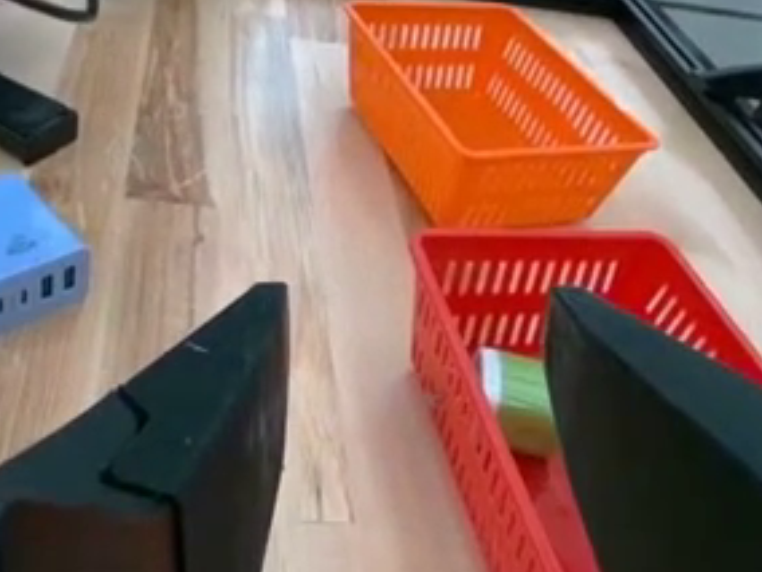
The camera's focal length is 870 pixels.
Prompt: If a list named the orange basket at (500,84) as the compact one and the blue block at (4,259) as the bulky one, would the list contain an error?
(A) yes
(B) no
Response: (A) yes

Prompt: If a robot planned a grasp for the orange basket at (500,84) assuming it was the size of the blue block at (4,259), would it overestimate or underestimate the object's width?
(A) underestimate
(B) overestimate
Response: (A) underestimate

